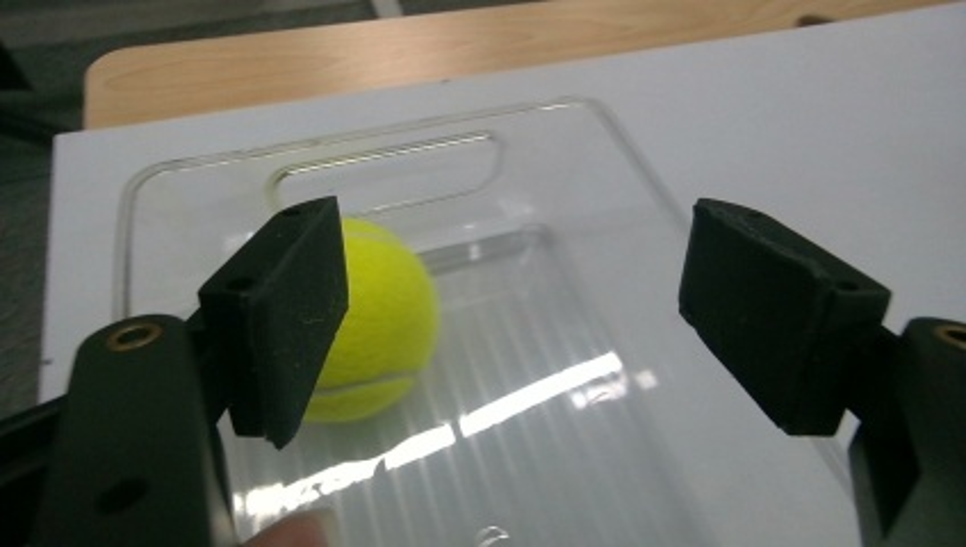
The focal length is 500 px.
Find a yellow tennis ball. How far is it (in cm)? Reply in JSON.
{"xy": [381, 317], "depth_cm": 15.0}
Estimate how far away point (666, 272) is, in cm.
23.3
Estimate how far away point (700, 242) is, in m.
0.101
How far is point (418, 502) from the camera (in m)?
0.167
